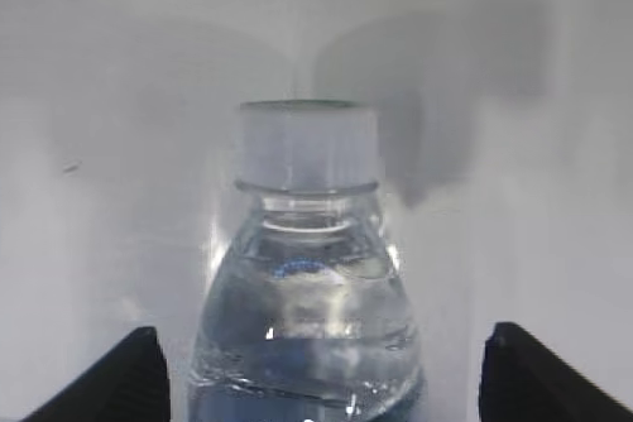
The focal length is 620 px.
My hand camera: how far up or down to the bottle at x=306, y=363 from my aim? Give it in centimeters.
Down by 1.2 centimetres

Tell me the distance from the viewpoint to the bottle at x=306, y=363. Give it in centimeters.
Approx. 13.5 centimetres

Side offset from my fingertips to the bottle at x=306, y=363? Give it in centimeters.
Left by 0.3 centimetres

